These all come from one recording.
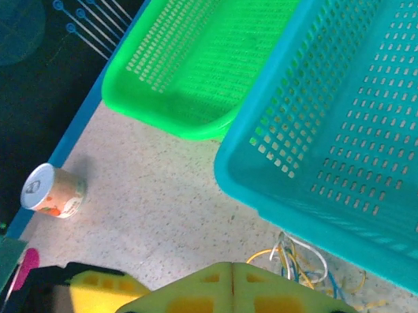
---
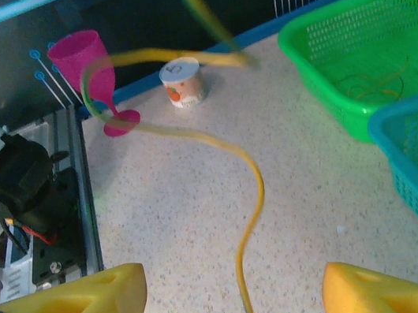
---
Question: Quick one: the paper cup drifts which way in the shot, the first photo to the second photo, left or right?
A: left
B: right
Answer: B

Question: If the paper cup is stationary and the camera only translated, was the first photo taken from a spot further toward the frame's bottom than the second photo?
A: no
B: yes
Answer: A

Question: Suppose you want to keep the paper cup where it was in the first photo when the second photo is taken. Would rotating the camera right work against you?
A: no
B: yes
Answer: A

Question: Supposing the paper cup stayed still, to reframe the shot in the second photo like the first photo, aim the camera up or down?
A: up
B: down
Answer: A

